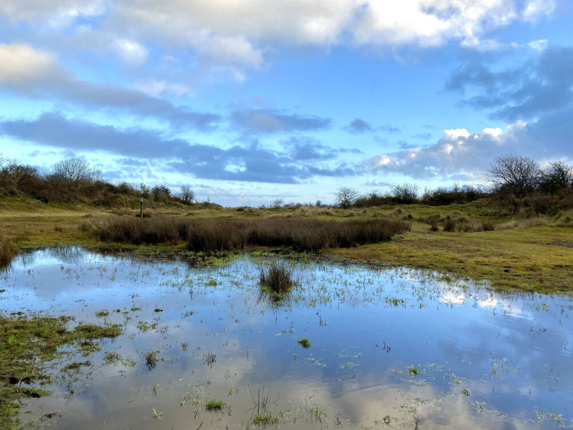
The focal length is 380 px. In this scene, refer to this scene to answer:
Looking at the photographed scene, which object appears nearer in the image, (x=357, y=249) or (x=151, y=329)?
(x=151, y=329)

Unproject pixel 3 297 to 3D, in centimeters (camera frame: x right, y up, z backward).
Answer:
(-595, -174, -802)

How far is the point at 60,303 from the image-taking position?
7672 mm

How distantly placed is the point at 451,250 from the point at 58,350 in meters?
14.1

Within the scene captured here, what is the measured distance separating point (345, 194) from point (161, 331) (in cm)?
5270

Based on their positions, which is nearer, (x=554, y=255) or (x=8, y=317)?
(x=8, y=317)

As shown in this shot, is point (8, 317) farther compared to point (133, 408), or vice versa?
point (8, 317)

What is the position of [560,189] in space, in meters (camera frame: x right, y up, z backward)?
(27.79, 2.59, -38.72)

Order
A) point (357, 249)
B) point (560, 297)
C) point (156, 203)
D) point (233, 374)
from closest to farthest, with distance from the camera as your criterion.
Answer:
point (233, 374) < point (560, 297) < point (357, 249) < point (156, 203)

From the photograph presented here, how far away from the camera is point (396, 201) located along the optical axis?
52.7m

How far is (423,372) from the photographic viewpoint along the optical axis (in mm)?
4805

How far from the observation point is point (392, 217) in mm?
35219

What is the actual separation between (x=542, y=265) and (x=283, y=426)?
11.6m

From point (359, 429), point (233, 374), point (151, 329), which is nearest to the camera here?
point (359, 429)

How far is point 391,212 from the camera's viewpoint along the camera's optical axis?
39.2 metres

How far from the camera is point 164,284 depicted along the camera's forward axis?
9641 millimetres

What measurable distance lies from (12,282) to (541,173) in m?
50.4

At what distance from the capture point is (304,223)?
74.9 feet

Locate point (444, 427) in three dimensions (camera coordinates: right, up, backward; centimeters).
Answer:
(152, -205, -368)

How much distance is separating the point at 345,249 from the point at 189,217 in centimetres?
2435

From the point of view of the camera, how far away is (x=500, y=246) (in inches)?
648

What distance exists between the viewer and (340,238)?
59.7 feet

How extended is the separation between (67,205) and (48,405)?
4488 centimetres
